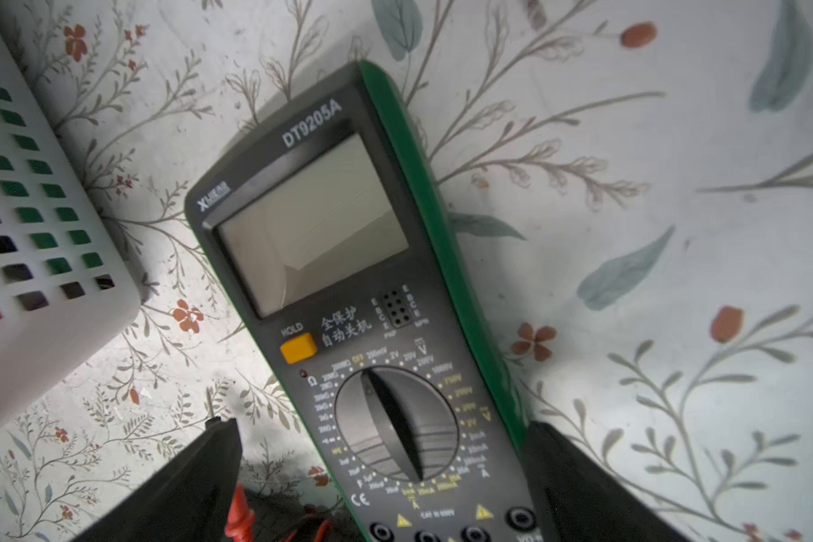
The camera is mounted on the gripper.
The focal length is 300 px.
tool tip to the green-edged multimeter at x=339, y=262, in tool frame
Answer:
left: 0.02 meters, then up: 0.04 meters, then forward: 0.03 meters
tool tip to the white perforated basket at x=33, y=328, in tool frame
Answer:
left: 0.13 meters, then up: 0.02 meters, then forward: 0.03 meters
